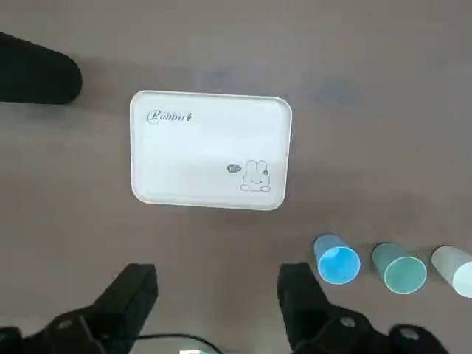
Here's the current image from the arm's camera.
The green cup at (399, 269) appears at a camera distance of 55.6 cm.
The real width of the white tray at (212, 150) is roughly 31.1 cm.
Measured from the camera, the blue cup at (338, 259) is 57.7 cm away.
